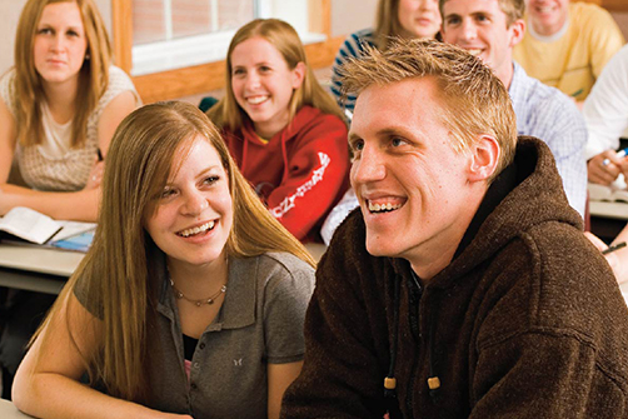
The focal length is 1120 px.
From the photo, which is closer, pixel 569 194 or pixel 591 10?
pixel 569 194

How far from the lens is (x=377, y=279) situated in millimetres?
1696

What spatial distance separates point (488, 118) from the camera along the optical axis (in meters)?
1.60

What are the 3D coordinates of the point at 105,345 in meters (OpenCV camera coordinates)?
(-0.38, 0.25, 2.02)

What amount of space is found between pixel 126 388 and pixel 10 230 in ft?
3.97

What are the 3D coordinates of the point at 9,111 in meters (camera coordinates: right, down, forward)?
(-1.04, -0.33, 3.75)

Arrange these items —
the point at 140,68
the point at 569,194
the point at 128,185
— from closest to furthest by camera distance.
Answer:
the point at 128,185 → the point at 569,194 → the point at 140,68

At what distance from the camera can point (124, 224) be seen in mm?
1982

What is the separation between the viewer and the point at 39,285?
9.57 ft

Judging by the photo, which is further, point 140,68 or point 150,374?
point 140,68

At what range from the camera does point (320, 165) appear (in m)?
3.21

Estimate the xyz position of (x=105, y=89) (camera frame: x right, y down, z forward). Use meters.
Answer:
(-0.70, -0.40, 3.72)

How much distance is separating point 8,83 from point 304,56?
108 cm

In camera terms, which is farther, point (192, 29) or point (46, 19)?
point (192, 29)

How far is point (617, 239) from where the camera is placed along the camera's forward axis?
9.37 feet

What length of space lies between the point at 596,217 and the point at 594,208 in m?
0.03

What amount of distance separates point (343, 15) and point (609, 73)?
1.86 m

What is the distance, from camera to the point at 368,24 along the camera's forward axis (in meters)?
5.89

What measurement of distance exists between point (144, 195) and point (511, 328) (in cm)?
78

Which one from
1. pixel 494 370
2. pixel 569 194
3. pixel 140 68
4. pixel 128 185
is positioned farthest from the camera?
pixel 140 68

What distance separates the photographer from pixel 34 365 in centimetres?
206

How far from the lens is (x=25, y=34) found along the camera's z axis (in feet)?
11.9

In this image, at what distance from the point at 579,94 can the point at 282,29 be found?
2149mm
